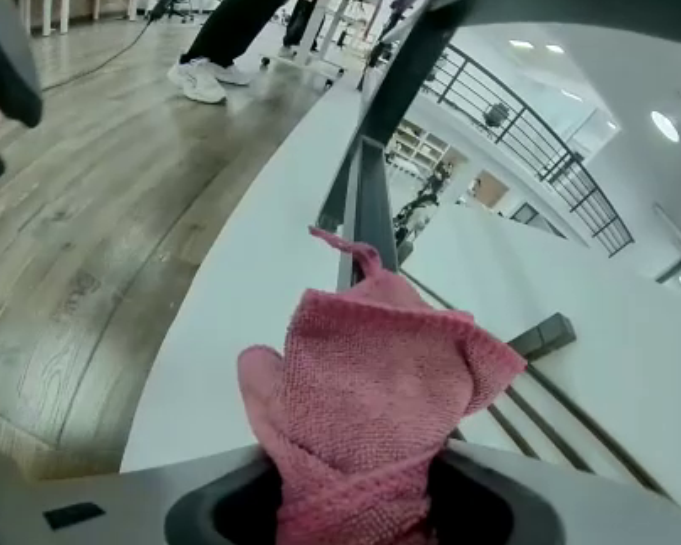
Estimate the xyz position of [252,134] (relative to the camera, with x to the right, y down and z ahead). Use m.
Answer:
(-0.283, -0.444, 0.774)

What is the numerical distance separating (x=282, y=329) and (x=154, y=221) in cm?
35.5

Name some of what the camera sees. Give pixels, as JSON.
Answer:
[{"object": "pink cloth", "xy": [371, 407]}]

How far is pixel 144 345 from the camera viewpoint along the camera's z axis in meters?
0.283

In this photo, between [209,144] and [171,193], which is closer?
[171,193]

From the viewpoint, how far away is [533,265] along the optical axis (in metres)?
1.647

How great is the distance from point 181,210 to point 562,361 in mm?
1884

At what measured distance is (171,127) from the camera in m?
0.680

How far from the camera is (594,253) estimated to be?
1.197 m

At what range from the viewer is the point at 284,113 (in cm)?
97.8

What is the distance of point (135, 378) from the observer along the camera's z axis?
0.826 ft

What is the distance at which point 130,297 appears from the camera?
1.045ft

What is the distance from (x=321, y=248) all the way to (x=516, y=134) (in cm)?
573.0

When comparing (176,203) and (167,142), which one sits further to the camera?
(167,142)

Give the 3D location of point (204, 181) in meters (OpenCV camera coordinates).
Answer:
(-0.304, -0.209, 0.544)

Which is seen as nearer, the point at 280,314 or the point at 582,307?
the point at 280,314

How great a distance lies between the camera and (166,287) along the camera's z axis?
34.8 cm

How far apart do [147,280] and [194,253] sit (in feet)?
0.288
